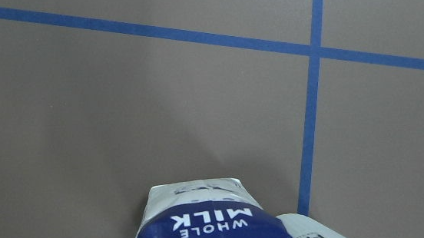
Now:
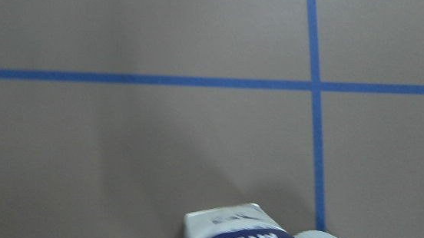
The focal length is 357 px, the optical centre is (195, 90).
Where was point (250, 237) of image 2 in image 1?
[215, 212]
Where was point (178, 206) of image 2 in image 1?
[144, 174]
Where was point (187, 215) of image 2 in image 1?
[154, 187]
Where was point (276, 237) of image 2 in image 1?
[250, 213]
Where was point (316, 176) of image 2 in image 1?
[304, 153]
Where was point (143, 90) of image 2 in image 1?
[114, 38]
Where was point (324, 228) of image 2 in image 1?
[307, 212]
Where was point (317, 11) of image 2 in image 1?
out of view
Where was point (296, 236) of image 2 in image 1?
[275, 217]
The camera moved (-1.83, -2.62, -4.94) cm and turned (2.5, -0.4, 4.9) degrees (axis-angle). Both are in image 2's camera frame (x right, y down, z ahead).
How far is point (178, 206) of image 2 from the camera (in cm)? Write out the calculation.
Match in image 1: (144, 174)
Lens distortion: small
Without the rotation = (144, 174) rotated by (-2.5, 0.4, -4.9) degrees = (154, 195)
Parallax in x = 154 - 178 = -24 px
Pixels from centre = 154 - 195 = -41 px
Depth = (focal length * move right - pixels from centre * move ahead) / parallax = (357 * (-1.83) - (-41) * (-4.94)) / (-24) = (-653.31 - 202.54) / (-24) = -855.85 / (-24) = 35.7 cm
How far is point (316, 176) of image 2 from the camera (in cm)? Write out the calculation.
Match in image 1: (304, 153)
Lens distortion: small
Without the rotation = (304, 153) rotated by (-2.5, 0.4, -4.9) degrees = (313, 160)
Parallax in y = 160 - 176 = -16 px
Pixels from centre = 160 - 90 = 70 px
Depth = (focal length * move down - pixels from centre * move ahead) / parallax = (357 * (-2.62) - 70 * (-4.94)) / (-16) = (-935.34 - (-345.8)) / (-16) = -589.54 / (-16) = 36.8 cm
